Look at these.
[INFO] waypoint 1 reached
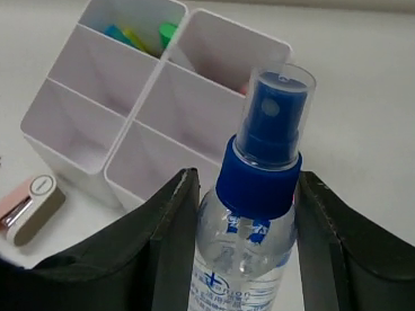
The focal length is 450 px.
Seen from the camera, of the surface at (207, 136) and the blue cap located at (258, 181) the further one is the surface at (207, 136).
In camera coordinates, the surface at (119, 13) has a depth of 41.5 centimeters.
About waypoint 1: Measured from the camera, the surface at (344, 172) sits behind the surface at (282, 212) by 28.9 centimeters.
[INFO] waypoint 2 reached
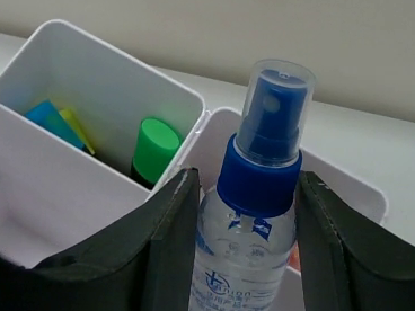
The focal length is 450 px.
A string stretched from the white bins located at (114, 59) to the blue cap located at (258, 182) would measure 14.2 centimeters.
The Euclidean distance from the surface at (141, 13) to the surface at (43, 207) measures 19.4 centimeters.
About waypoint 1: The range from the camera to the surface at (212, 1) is 56.9 centimeters.
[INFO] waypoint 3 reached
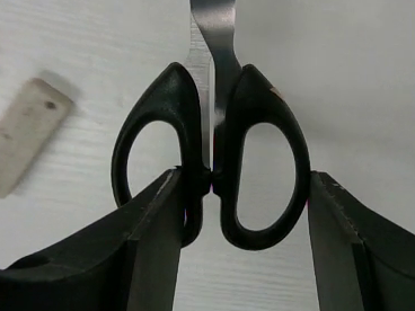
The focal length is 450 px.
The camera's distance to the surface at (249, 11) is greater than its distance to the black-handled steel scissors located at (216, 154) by 3.6 centimeters.
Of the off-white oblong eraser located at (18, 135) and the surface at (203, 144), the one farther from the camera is the off-white oblong eraser located at (18, 135).
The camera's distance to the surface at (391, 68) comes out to 18.4 centimeters.
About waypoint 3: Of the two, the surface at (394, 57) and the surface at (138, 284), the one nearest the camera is the surface at (138, 284).
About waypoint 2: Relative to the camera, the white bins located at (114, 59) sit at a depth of 23.4 centimeters.
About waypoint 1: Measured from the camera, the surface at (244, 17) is 54.7 centimeters away.
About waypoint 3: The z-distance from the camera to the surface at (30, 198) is 21.0 centimeters.
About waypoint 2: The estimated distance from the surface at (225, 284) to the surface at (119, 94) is 14.3 centimeters.
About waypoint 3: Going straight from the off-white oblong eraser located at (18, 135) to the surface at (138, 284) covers 11.9 centimeters.
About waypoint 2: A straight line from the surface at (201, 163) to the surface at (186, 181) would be 9.8 centimeters long.
